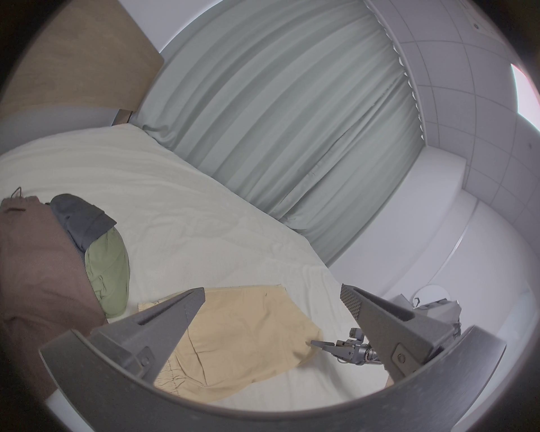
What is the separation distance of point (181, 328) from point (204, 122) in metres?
1.118

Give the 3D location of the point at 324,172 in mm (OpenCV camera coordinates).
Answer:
(507, -406, 1274)

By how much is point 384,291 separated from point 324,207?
1.585 meters

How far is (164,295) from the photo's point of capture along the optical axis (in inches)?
8.72

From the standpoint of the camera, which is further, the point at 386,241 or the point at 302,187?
the point at 386,241

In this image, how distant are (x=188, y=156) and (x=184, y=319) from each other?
112.8 centimetres

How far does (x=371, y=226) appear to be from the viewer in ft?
6.114

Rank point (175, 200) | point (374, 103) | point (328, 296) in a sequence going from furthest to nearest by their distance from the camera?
point (374, 103) > point (328, 296) > point (175, 200)

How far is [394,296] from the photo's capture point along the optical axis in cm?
155.8

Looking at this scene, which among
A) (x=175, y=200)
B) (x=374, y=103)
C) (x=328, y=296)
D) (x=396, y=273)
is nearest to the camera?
(x=175, y=200)

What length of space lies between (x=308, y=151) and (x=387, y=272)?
195.7cm

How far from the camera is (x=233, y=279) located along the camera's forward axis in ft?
1.300

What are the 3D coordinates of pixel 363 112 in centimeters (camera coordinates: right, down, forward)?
(89.6, -98.9, 105.7)

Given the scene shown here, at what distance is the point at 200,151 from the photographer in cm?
93.2

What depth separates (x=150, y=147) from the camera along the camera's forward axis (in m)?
0.614

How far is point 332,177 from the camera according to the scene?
1.332m

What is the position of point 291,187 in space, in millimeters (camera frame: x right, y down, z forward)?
(199, -262, 1312)

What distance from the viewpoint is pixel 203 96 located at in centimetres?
73.5

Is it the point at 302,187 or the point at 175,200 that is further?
the point at 302,187

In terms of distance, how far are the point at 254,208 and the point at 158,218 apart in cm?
86.2

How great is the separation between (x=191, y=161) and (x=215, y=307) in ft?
3.331

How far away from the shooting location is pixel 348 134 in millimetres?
1130
